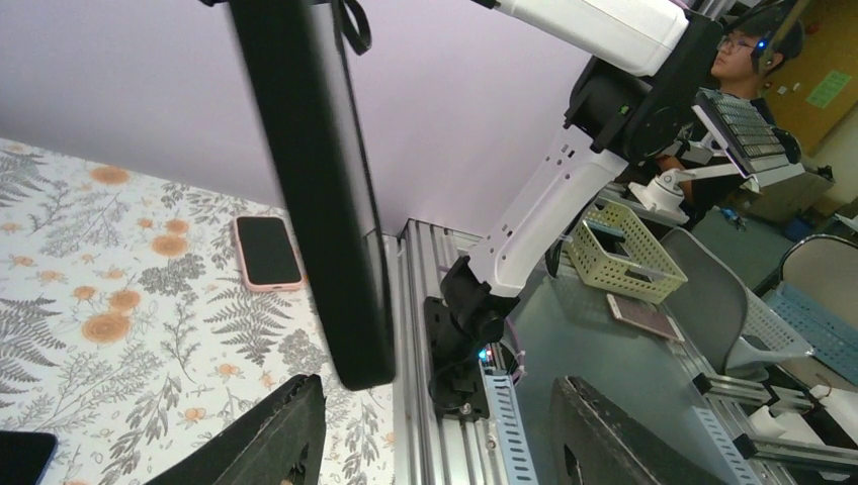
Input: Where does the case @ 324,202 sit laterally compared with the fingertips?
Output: left 1.9 centimeters
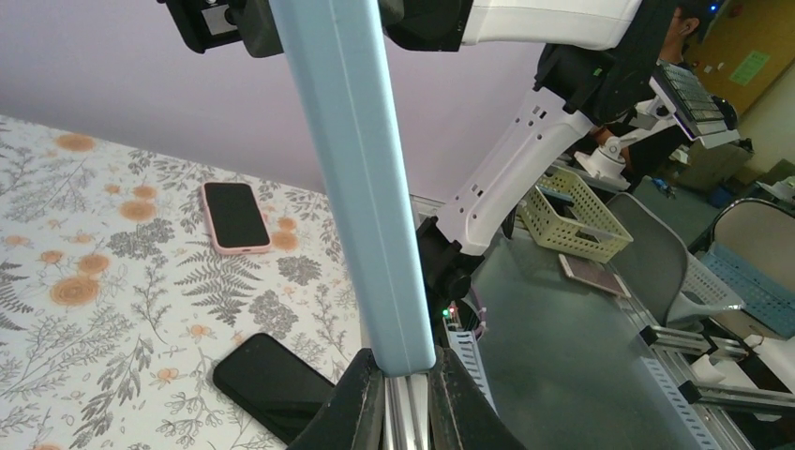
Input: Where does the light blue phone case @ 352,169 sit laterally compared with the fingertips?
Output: left 0.9 centimeters
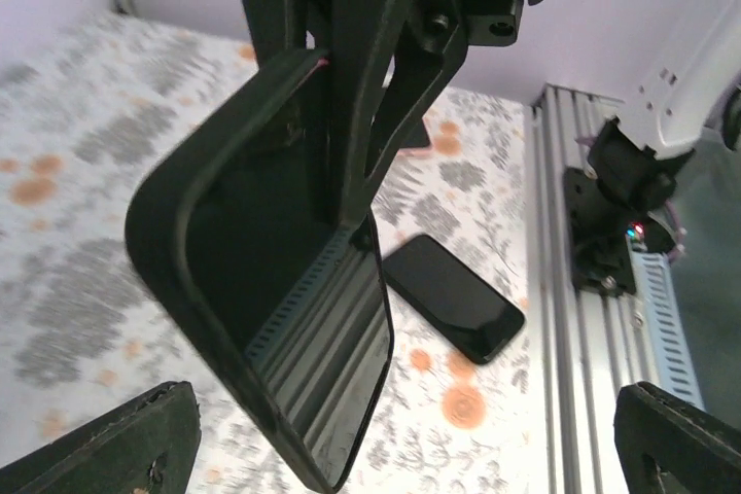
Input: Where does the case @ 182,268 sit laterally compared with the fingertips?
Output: left 3.8 centimeters
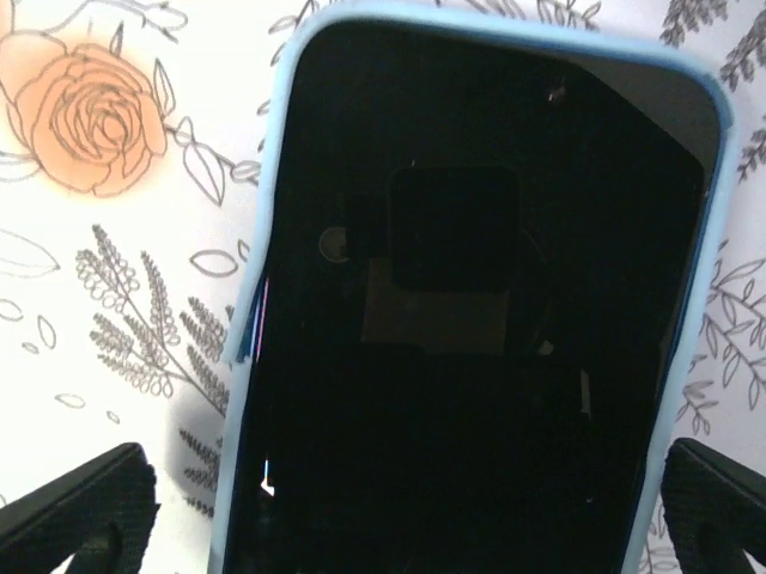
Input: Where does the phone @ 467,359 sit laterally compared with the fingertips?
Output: right 1.0 centimeters
